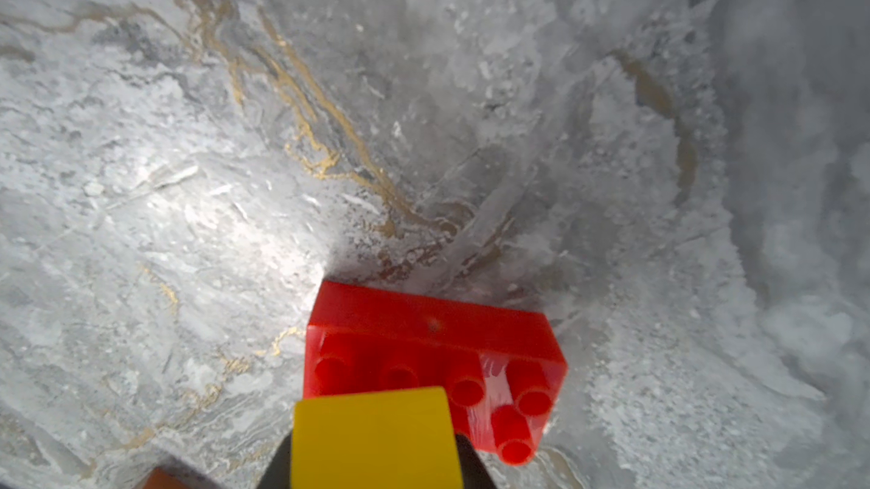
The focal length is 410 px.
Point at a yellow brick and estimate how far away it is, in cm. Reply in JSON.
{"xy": [375, 451], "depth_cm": 7.3}
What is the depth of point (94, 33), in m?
0.09
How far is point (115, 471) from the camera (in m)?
0.15
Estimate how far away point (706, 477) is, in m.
0.14
